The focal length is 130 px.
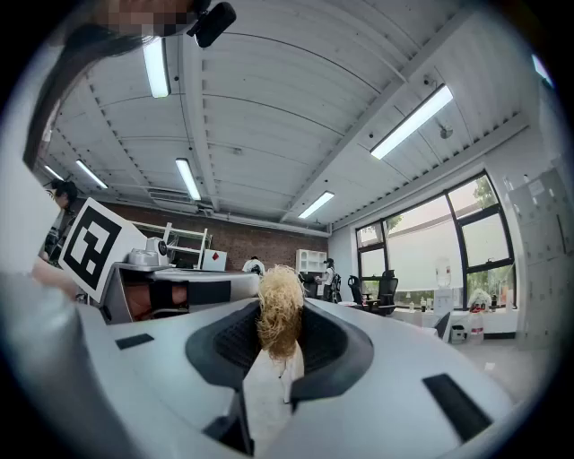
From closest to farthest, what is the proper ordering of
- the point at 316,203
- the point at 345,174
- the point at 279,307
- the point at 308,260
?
1. the point at 279,307
2. the point at 345,174
3. the point at 316,203
4. the point at 308,260

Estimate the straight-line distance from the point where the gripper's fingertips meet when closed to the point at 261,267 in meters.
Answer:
2.775

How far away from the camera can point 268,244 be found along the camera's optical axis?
4000 millimetres

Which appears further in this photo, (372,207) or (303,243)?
(303,243)

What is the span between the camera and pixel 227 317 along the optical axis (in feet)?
0.212

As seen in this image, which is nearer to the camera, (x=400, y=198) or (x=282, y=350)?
(x=282, y=350)

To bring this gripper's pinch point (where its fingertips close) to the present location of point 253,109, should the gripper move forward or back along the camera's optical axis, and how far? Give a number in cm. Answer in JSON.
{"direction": "forward", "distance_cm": 117.8}

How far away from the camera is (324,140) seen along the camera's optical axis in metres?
1.642

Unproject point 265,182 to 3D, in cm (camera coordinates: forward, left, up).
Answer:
(265.2, 36.9, 101.6)

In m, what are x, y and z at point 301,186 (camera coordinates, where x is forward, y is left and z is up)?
(2.678, -0.382, 0.948)

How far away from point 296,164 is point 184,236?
3.195 meters

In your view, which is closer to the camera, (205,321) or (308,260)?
(205,321)

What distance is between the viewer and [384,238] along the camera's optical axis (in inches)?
116.16

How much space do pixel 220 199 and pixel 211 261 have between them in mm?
1588

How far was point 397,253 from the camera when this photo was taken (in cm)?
257.4

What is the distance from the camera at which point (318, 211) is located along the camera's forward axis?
369.3cm

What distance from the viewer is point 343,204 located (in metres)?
3.256

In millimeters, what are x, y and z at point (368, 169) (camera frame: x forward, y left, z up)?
(2031, -1494, 1098)

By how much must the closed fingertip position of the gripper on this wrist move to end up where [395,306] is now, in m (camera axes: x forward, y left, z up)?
(1.195, -1.444, -0.890)

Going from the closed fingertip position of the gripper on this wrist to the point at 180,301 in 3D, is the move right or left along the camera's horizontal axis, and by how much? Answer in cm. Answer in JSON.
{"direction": "left", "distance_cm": 7.4}

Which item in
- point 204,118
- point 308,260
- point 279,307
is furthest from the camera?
point 308,260

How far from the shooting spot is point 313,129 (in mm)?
1507

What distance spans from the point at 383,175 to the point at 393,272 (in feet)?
6.287

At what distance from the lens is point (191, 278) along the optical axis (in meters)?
0.094

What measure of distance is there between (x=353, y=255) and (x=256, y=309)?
4096 millimetres

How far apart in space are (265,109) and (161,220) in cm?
397.5

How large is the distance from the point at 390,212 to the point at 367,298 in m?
2.072
